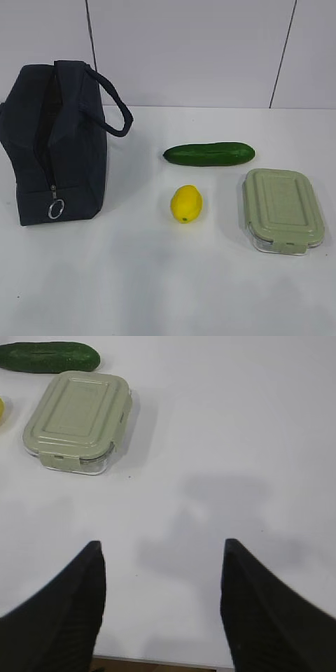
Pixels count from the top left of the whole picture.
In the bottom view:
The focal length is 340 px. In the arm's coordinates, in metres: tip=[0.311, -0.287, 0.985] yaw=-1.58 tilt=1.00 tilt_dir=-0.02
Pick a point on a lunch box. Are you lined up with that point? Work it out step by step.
Lunch box: at (79, 420)
Where the gripper would land, going straight down: (152, 654)
Error right in the picture ≈ -0.085 m
Error up in the picture ≈ 0.244 m
Picture right, in the arm's axes = (cos(yaw), sin(yaw)) = (cos(-1.58), sin(-1.58)) = (-0.009, -1.000)
Picture up, in the arm's axes = (-sin(yaw), cos(yaw)) = (1.000, -0.009)
Move = error right × picture right + error up × picture up = -0.085 × (-0.009, -1.000) + 0.244 × (1.000, -0.009) = (0.245, 0.083) m
New position = tip + move = (0.311, -0.287) + (0.245, 0.083) = (0.556, -0.204) m
Distance to move = √(0.245² + 0.083²) = 0.259 m
Lined up (within 0.02 m)? 0.259 ≥ 0.02, so no
